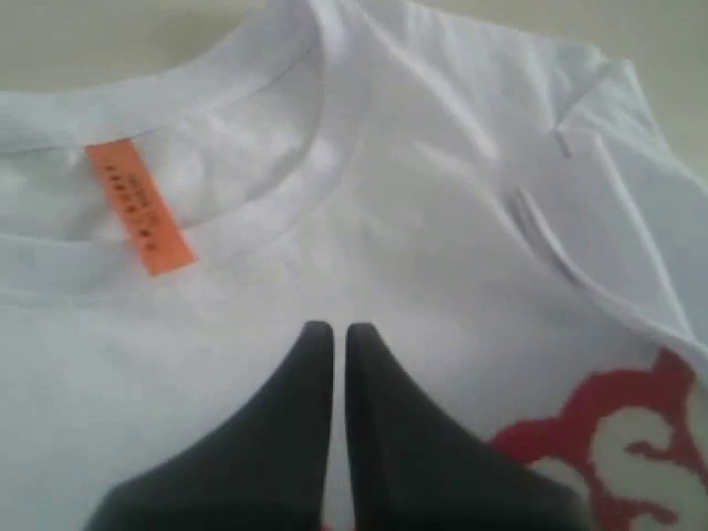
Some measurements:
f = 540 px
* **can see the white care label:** Nope
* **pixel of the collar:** <277, 204>
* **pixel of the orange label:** <139, 208>
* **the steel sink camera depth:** Not in frame
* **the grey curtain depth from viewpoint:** Not in frame
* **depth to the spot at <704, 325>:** 224 millimeters
